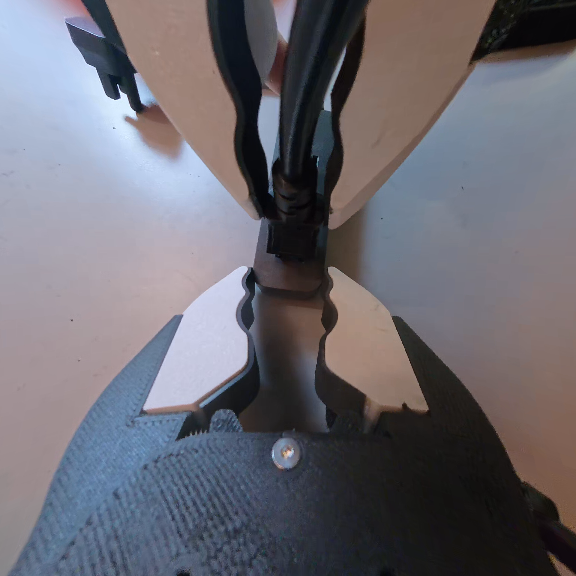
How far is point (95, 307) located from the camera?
147mm

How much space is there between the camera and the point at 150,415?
60 mm

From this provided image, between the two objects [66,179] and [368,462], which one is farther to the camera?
[66,179]

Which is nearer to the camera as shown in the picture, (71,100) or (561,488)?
(561,488)

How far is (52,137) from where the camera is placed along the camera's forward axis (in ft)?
0.574

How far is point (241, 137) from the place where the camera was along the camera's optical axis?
6.5cm

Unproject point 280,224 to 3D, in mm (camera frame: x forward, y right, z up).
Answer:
(94, -3, 25)

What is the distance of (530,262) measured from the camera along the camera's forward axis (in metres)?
0.155

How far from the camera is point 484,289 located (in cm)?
15.1

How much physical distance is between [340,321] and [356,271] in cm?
7.2

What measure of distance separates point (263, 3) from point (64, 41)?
0.805 feet

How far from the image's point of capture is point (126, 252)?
0.510 ft

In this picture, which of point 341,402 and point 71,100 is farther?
point 71,100

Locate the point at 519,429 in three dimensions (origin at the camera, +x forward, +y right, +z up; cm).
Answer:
(13.3, 12.7, -7.8)

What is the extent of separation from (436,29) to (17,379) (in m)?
0.225

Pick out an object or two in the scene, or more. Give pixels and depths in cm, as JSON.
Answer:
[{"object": "plug", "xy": [292, 240], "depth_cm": 10.7}, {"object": "strip", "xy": [288, 274], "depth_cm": 12.7}]

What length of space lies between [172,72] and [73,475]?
0.291 feet

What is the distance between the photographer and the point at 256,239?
0.520 feet
